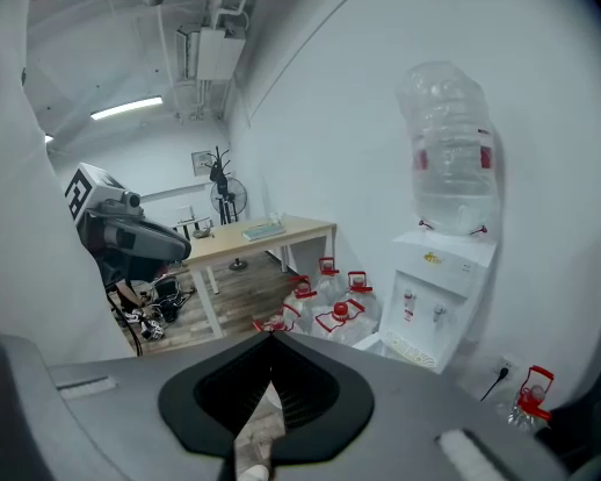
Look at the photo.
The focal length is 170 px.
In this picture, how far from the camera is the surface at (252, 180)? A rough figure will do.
106in
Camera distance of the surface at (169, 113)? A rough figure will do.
106in
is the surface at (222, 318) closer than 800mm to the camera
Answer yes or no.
no
